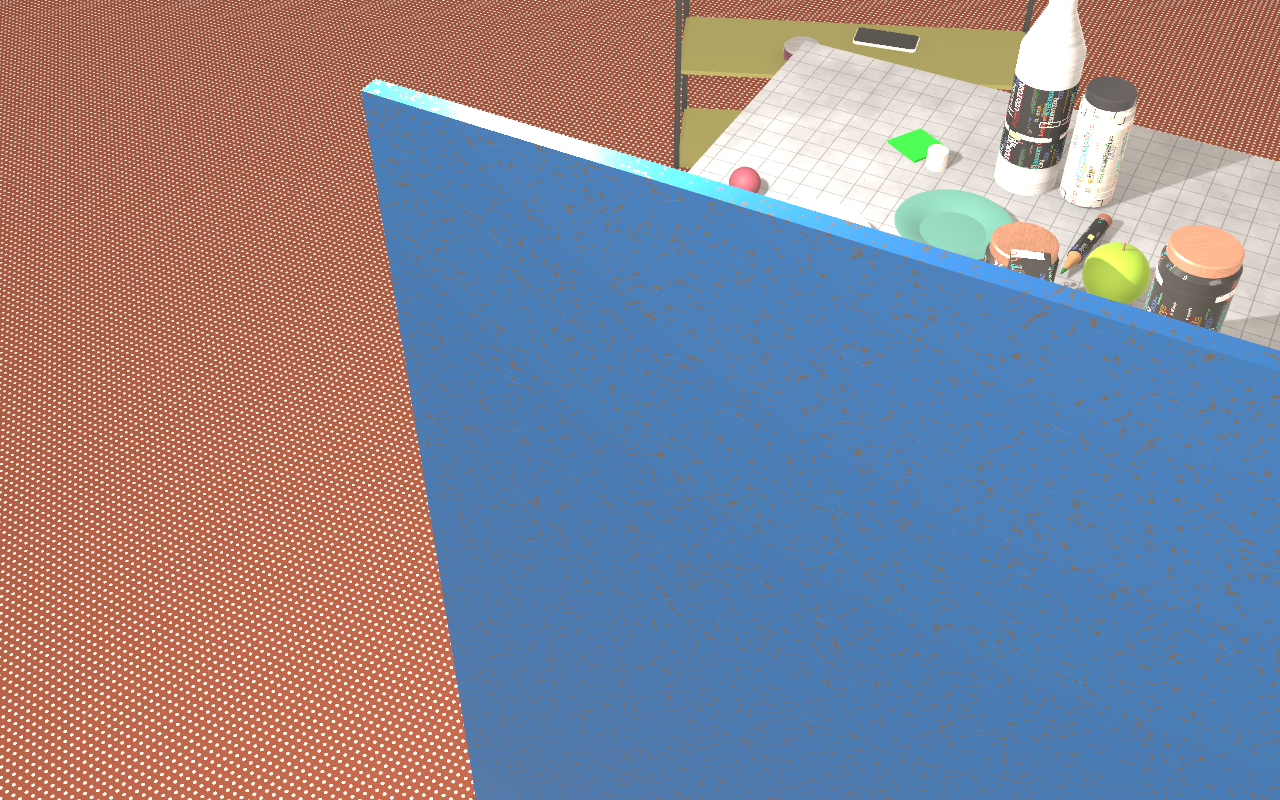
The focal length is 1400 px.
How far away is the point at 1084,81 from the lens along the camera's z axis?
3.66 m

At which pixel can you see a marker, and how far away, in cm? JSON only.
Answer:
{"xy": [1087, 241], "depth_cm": 165.5}

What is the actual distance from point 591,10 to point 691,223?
3054mm

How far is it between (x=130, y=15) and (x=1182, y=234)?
3313 mm

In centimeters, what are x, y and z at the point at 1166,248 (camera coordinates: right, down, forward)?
(54.6, -15.7, 145.2)

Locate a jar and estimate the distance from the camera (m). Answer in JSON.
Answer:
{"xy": [1197, 276], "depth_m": 1.423}

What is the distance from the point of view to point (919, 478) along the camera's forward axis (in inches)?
43.40

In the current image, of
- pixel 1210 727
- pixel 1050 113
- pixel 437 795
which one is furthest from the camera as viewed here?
pixel 437 795

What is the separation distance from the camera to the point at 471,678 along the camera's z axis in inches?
66.03

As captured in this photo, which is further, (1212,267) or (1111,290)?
(1111,290)

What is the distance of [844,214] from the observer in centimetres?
168.9

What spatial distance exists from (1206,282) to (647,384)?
62.3 cm

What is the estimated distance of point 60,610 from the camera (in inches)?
95.16

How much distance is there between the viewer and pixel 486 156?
3.652 ft

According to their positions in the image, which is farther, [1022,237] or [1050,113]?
[1050,113]

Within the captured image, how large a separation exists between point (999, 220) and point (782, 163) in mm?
289

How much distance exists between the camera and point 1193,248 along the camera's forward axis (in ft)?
4.70

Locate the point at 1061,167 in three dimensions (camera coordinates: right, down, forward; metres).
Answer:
(0.541, -0.299, 1.799)

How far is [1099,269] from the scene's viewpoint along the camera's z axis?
1561mm
